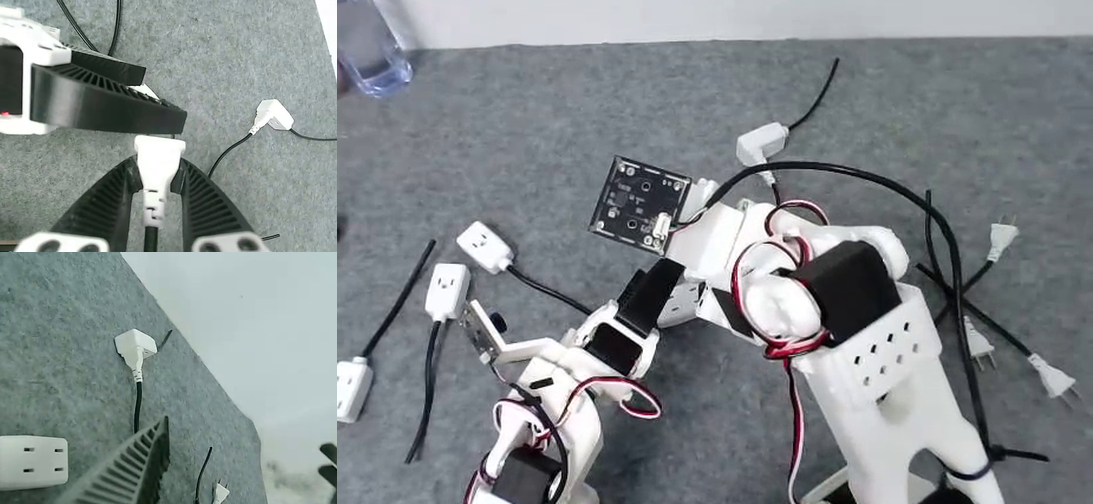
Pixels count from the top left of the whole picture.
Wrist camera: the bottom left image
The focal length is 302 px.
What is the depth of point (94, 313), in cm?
32.1
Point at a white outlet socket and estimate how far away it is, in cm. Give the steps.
Location: (27, 462)
Opposite edges: (27, 435), (27, 488)
Size in the image = 488 − 435 = 53 px
Actual size ≈ 3.0 cm
Distance = focal length × actual size ÷ size in the image = 302 × 3.0 ÷ 53 = 17.1 cm
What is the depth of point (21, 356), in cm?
21.8
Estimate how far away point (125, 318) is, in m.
0.380
